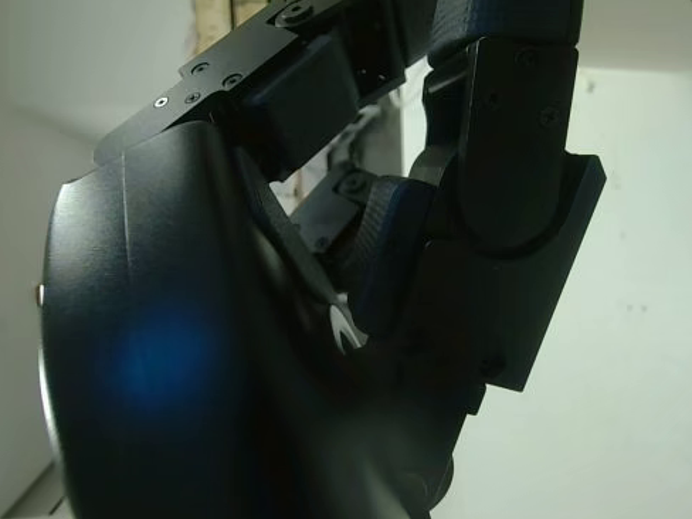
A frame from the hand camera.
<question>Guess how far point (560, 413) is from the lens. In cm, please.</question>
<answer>The depth is 31.1 cm.</answer>
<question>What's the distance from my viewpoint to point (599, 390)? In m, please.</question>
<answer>0.269 m.</answer>
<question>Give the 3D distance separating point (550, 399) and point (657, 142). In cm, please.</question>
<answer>Around 20.2 cm.</answer>
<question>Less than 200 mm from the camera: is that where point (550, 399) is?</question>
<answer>No.</answer>
